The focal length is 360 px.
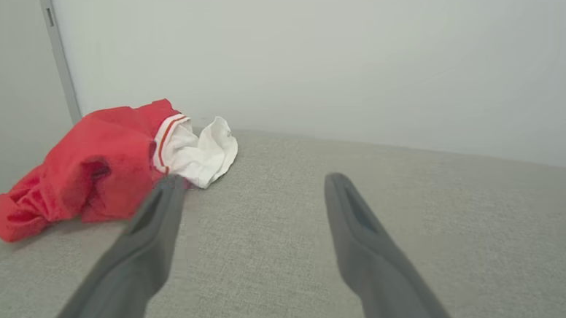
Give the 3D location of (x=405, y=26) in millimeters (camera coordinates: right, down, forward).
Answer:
(203, -221, 601)

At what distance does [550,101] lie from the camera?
0.596m

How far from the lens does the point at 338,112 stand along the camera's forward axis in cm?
69.6

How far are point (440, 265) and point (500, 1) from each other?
0.474 meters

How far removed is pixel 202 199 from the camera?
0.365 m

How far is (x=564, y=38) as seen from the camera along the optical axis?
552mm

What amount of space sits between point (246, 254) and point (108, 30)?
0.674m

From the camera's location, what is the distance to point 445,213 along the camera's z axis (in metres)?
0.342

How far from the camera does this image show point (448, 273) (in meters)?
0.273

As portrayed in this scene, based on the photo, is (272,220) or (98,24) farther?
(98,24)

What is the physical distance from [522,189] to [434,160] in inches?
3.88

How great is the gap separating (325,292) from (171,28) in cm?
63.0

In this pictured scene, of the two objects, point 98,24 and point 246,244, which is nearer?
point 246,244

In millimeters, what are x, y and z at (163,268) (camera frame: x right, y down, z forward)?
(-29, 26, 83)

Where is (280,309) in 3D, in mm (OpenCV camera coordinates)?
(-2, 105, 247)

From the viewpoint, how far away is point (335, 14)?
0.620m

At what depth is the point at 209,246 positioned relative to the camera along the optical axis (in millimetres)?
303

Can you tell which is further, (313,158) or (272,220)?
(313,158)

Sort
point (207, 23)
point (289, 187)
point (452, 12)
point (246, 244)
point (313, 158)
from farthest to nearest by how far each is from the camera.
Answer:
point (207, 23) → point (452, 12) → point (313, 158) → point (289, 187) → point (246, 244)

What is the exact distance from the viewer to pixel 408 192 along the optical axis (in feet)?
1.231

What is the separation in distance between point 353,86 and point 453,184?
0.324 metres

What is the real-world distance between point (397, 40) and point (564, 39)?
248mm

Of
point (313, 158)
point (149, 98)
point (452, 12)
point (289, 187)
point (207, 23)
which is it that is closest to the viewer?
point (289, 187)
